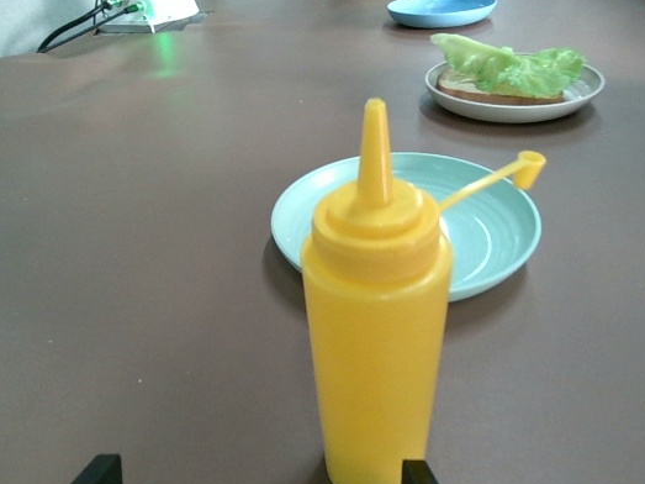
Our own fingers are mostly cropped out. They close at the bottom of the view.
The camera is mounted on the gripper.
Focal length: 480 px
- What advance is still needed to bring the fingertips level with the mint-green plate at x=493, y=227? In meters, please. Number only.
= 0.209
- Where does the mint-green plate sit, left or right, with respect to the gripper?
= right
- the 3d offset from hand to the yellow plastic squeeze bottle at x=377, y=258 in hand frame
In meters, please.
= right 0.032; up 0.073; back 0.029
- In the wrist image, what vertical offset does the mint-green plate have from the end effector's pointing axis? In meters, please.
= up 0.087
